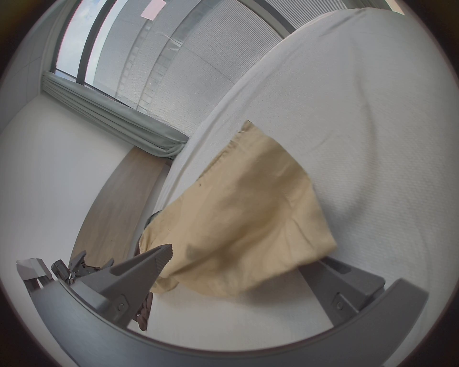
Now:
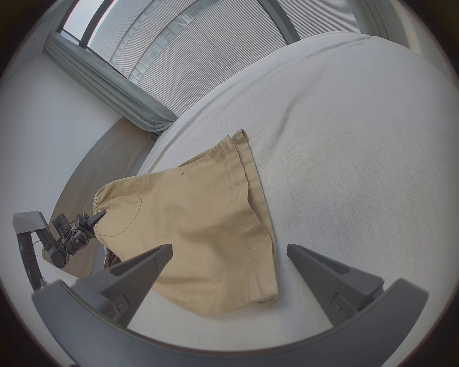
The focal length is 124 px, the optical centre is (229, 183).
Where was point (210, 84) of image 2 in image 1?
[216, 97]
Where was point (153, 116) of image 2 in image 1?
[164, 140]
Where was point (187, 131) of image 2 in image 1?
[201, 150]
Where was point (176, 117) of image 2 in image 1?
[188, 137]
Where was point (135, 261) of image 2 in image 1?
on the gripper
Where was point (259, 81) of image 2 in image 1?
[276, 73]
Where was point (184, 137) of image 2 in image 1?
[198, 158]
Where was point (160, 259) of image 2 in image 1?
on the gripper
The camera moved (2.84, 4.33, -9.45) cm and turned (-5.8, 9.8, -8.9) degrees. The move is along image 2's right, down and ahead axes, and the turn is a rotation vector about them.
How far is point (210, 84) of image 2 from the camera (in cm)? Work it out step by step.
Same point in image 1: (216, 97)
Lens distortion: too large to triangulate
Depth ≈ 95.5 cm
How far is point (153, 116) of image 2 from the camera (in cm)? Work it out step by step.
Same point in image 1: (164, 140)
Lens distortion: too large to triangulate
Depth ≈ 103.1 cm
